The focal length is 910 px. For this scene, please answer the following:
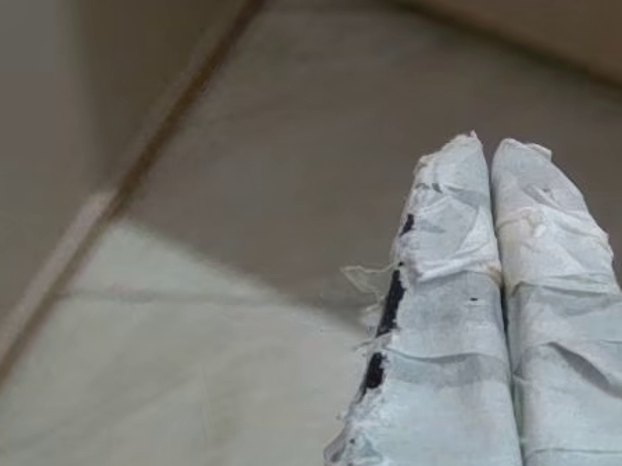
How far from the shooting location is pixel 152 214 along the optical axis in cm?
89.6

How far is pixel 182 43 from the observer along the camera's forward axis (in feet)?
2.927

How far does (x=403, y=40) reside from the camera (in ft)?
3.138

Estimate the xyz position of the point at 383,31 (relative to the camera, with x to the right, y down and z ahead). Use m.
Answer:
(0.080, -0.218, 0.964)

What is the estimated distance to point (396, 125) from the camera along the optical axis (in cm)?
91.6

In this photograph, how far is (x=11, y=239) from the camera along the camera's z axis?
2.570 ft

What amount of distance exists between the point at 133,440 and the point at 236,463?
0.307ft

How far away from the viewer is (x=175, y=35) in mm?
873

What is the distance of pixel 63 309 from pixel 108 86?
0.214 metres

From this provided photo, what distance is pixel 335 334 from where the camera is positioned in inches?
32.70

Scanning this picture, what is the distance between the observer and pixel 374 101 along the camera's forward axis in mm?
929

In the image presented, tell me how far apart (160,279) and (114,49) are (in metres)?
0.217

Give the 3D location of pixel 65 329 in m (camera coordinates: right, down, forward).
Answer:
(-0.223, 0.088, 0.856)

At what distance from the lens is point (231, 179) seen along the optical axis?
2.970 ft

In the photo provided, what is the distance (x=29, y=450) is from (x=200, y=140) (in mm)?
333

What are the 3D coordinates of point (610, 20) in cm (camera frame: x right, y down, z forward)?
(27.4, -19.6, 79.7)
